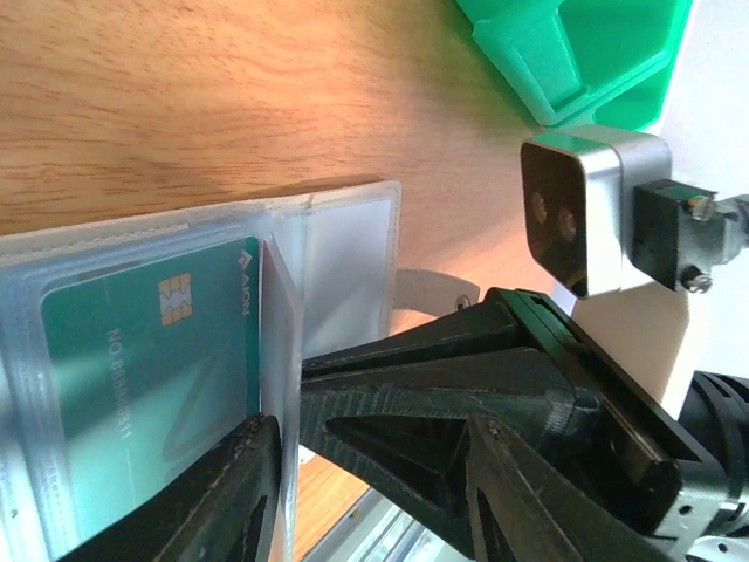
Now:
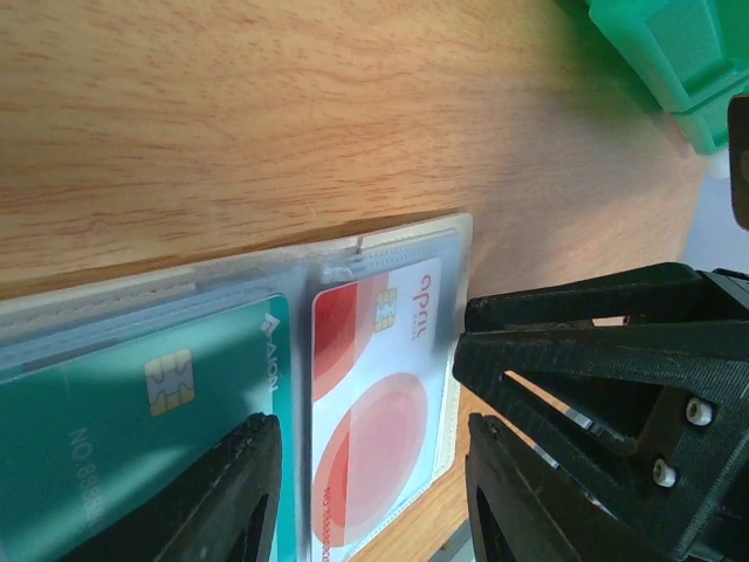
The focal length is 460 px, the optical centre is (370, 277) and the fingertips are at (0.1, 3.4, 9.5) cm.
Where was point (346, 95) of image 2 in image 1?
[269, 82]
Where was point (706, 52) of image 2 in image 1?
[565, 76]
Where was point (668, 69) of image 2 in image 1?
[537, 89]
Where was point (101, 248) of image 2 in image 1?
[49, 195]
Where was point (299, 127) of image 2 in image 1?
[227, 105]
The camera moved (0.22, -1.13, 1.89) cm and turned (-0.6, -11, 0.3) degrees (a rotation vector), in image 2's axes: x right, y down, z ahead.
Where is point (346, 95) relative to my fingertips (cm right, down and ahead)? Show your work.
Same point in image 1: (269, 82)
Lens distortion: small
Without the rotation = (269, 82) rotated by (0.6, 11, -0.3) degrees = (358, 81)
Disparity in y = 81 - 95 = -14 px
Pixels from centre = 81 - 277 = -196 px
Depth = (focal length * move down - pixels from centre * move ahead) / disparity = (460 * (-1.13) - (-196) * 1.89) / (-14) = (-519.8 - (-370.44)) / (-14) = -149.36 / (-14) = 10.7 cm
Right of the camera = (x - centre x) * depth / focal length = (346 - 370) * 10.7 / 460 = -0.6 cm
Down from the camera = (y - centre y) * depth / focal length = (95 - 277) * 10.7 / 460 = -4.2 cm
From the fingertips = (right, down, depth) - fingertips = (-0.6, -4.2, 10.7) - (0.1, 3.4, 9.5) = (-0.7, -7.6, 1.2) cm
Between the fingers? no
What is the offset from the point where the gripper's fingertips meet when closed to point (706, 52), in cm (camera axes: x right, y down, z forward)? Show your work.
Same point in image 1: (565, 76)
Lens distortion: small
Without the rotation = (565, 76) rotated by (0.6, 11, -0.3) degrees = (680, 46)
Disparity in x = 680 - 706 = -26 px
Pixels from centre = 680 - 370 = 310 px
Depth = (focal length * move right - pixels from centre * move ahead) / disparity = (460 * 0.22 - 310 * 1.89) / (-26) = (101.2 - 585.9) / (-26) = -484.7 / (-26) = 18.6 cm
Right of the camera ≈ 13.7 cm
Down from the camera ≈ -9.3 cm
From the fingertips = (right, down, depth) - fingertips = (13.7, -9.3, 18.6) - (0.1, 3.4, 9.5) = (13.6, -12.7, 9.1) cm
Between the fingers? no
